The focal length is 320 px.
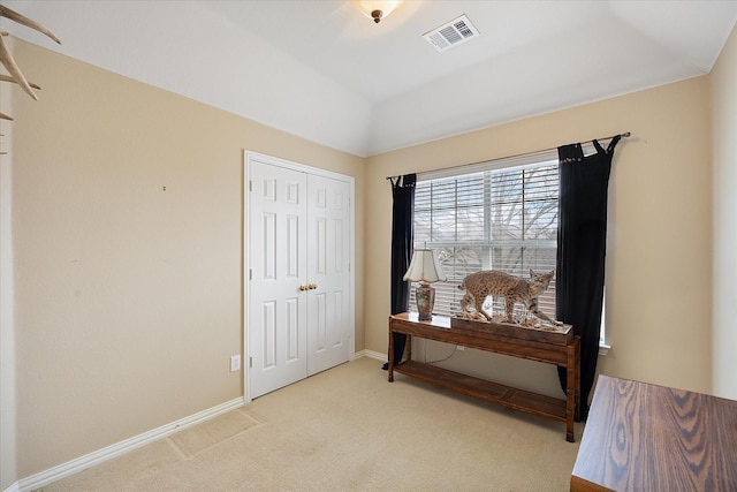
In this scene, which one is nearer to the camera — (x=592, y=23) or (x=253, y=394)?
(x=592, y=23)

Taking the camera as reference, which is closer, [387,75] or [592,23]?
[592,23]

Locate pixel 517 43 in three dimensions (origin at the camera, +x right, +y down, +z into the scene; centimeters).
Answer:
(107, -145, 228)

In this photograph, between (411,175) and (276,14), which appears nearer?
(276,14)

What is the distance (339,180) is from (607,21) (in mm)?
2490

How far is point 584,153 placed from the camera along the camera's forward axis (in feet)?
7.98

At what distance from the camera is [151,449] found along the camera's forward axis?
2068 millimetres

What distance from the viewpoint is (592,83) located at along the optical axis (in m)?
2.35

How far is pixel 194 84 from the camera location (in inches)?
91.0

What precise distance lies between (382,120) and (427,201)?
99cm

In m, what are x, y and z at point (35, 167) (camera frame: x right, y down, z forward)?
(-1.84, -0.43, 1.76)

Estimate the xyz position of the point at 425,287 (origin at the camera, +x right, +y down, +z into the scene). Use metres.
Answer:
(0.54, 0.39, 3.00)

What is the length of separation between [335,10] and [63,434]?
3.00 m

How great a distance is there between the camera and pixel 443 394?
9.36 feet

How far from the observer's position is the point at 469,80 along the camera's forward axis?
2668 mm

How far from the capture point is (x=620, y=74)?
2.24 meters

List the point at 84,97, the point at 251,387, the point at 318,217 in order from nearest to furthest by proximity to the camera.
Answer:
the point at 84,97 → the point at 251,387 → the point at 318,217

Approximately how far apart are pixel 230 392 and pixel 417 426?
1.52 metres

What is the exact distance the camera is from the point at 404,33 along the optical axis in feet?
7.27

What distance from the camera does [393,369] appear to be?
3.12m

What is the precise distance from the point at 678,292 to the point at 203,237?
3.36 m

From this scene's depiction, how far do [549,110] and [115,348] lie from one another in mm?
3602

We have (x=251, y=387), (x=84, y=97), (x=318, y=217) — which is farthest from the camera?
(x=318, y=217)
